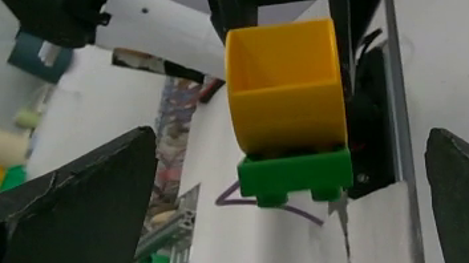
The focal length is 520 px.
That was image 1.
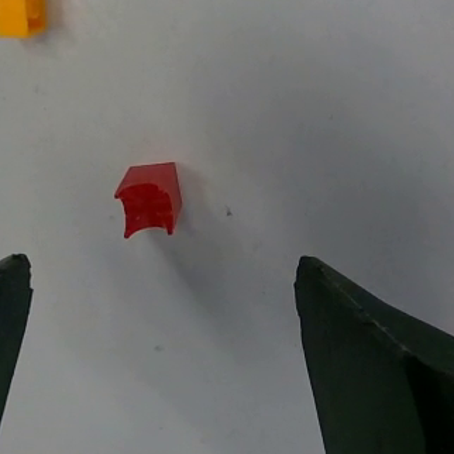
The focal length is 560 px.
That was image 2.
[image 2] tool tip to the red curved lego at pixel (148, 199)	3 centimeters
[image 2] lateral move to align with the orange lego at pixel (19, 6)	4 centimeters left
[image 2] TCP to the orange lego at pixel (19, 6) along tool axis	6 centimeters
